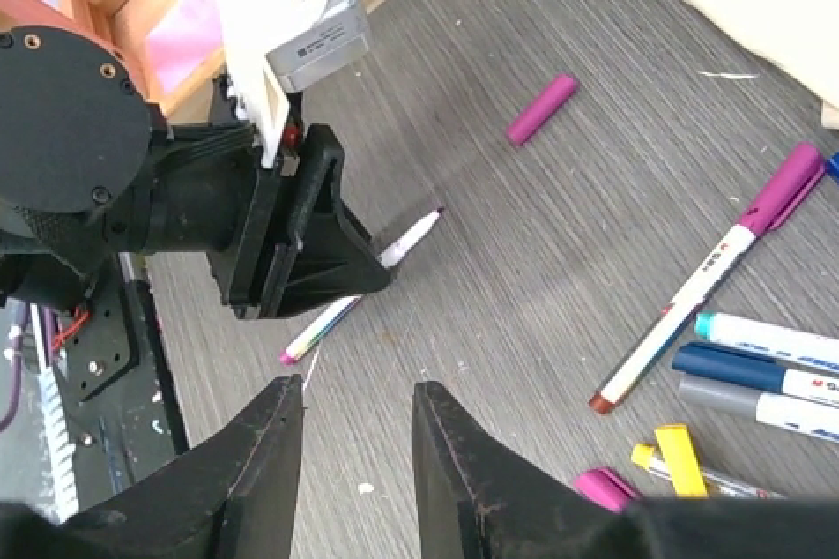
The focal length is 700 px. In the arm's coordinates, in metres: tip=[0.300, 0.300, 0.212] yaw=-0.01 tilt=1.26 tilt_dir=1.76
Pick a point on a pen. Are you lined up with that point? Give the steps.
Pen: at (804, 166)
Going straight down, the gripper lands at: (591, 473)
Offset right in the image: about 0.103 m
Offset up in the image: about 0.116 m
Image right, in the arm's axes = (cos(yaw), sin(yaw)) = (cos(-0.01), sin(-0.01)) = (1.000, -0.010)
Image up, in the arm's axes = (-sin(yaw), cos(yaw)) = (0.010, 1.000)
Move = offset right * image right + offset up * image up = 0.103 * (1.000, -0.010) + 0.116 * (0.010, 1.000) = (0.104, 0.115) m
Target = tip + move = (0.300, 0.300) + (0.104, 0.115) = (0.404, 0.415) m
Distance to move = sqrt(0.104^2 + 0.115^2) = 0.155 m
Lined up (within 0.02 m)? 0.155 >= 0.02, so no
